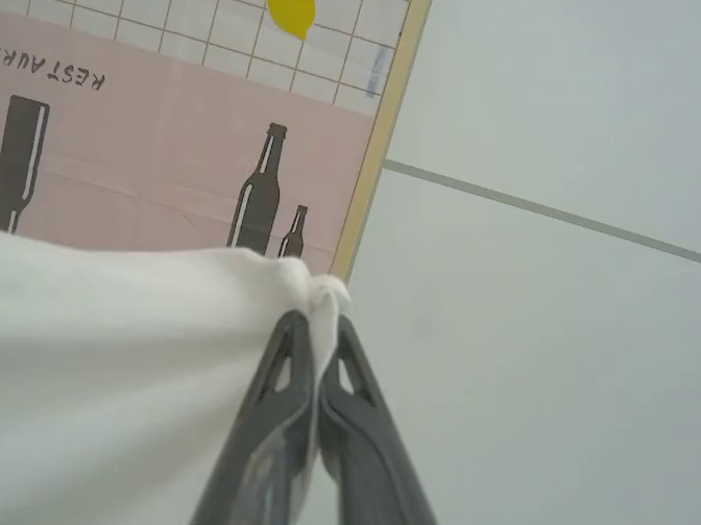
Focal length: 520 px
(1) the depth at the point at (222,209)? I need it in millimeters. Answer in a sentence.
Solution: Seen from the camera, the point at (222,209) lies at a depth of 586 millimeters.
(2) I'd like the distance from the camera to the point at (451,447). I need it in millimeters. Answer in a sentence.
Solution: The range from the camera to the point at (451,447) is 762 millimeters.
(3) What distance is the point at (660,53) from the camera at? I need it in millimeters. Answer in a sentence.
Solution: The point at (660,53) has a depth from the camera of 677 millimeters.
